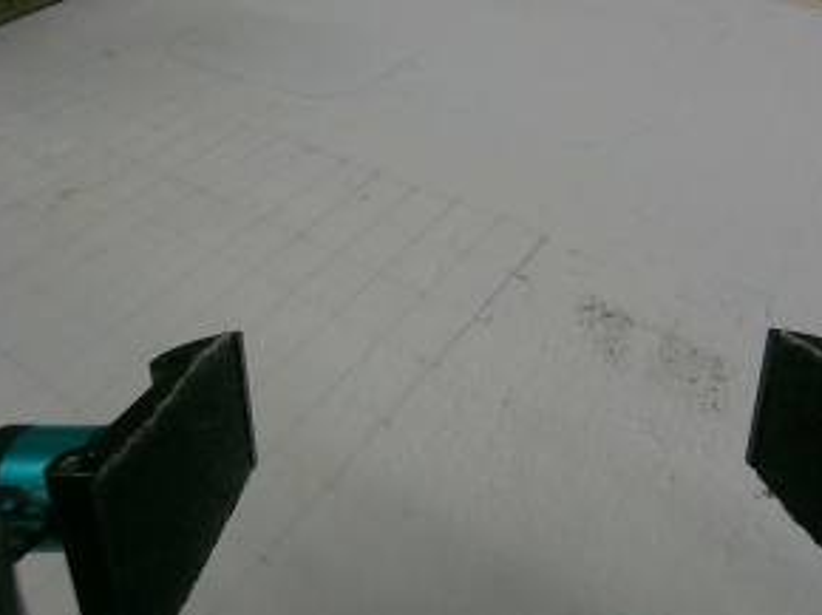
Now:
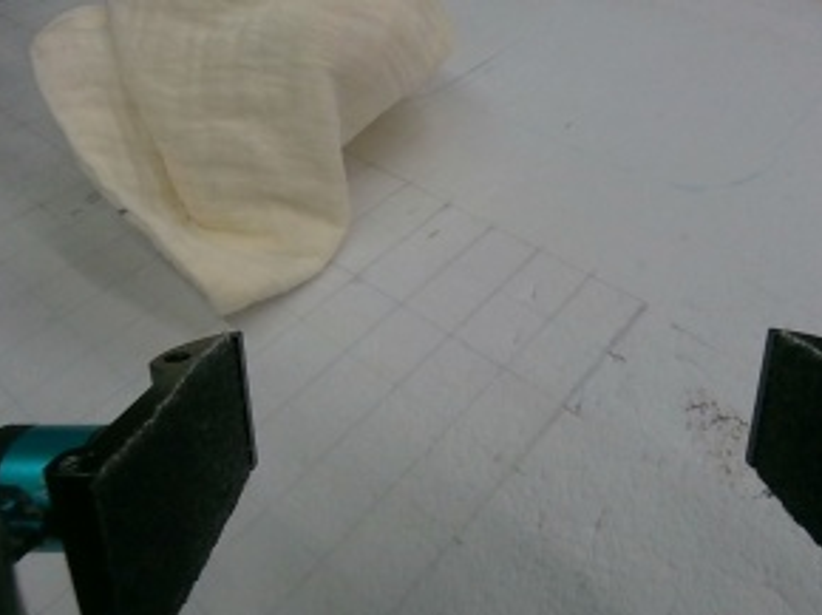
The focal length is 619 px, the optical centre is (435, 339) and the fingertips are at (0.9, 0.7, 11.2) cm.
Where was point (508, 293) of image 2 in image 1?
[430, 237]
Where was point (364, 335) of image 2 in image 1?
[306, 279]
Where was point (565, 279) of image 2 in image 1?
[478, 222]
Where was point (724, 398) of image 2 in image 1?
[610, 300]
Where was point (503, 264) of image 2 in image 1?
[425, 216]
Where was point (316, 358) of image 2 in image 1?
[265, 300]
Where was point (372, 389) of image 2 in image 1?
[314, 318]
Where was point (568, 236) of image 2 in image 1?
[481, 189]
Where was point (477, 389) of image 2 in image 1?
[403, 311]
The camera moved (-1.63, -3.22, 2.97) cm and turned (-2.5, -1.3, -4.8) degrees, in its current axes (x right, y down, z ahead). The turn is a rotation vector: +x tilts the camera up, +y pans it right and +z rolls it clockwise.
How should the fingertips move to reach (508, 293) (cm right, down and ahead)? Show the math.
In image 1: (430, 237)
Lens distortion: small
With the camera's turn undone = (430, 237) rotated by (2.5, 1.3, 4.8) degrees = (454, 210)
Disparity in y = 210 - 293 = -83 px
Pixels from centre = 210 - 339 = -129 px
Depth = (focal length × move down - pixels from centre × move ahead) / disparity = (619 × (-3.22) - (-129) × 2.97) / (-83) = (-1993.18 - (-383.13)) / (-83) = -1610.05 / (-83) = 19.4 cm
Right of the camera = (x - centre x) × depth / focal length = (508 - 435) × 19.4 / 619 = 2.3 cm
Down from the camera = (y - centre y) × depth / focal length = (293 - 339) × 19.4 / 619 = -1.4 cm
From the fingertips = (right, down, depth) - fingertips = (2.3, -1.4, 19.4) - (0.9, 0.7, 11.2) = (1.4, -2.1, 8.2) cm
If I closed now, would that point be between the fingertips? no
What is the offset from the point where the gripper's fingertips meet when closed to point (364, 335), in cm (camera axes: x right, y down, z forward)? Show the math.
In image 1: (306, 279)
Lens distortion: small
With the camera's turn undone = (306, 279) rotated by (2.5, 1.3, 4.8) degrees = (326, 242)
Disparity in y = 242 - 335 = -93 px
Pixels from centre = 242 - 339 = -97 px
Depth = (focal length × move down - pixels from centre × move ahead) / disparity = (619 × (-3.22) - (-97) × 2.97) / (-93) = (-1993.18 - (-288.09)) / (-93) = -1705.09 / (-93) = 18.3 cm
Right of the camera = (x - centre x) × depth / focal length = (364 - 435) × 18.3 / 619 = -2.1 cm
Down from the camera = (y - centre y) × depth / focal length = (335 - 339) × 18.3 / 619 = -0.1 cm
From the fingertips = (right, down, depth) - fingertips = (-2.1, -0.1, 18.3) - (0.9, 0.7, 11.2) = (-3.0, -0.8, 7.1) cm
If I closed now, would that point be between the fingertips? no
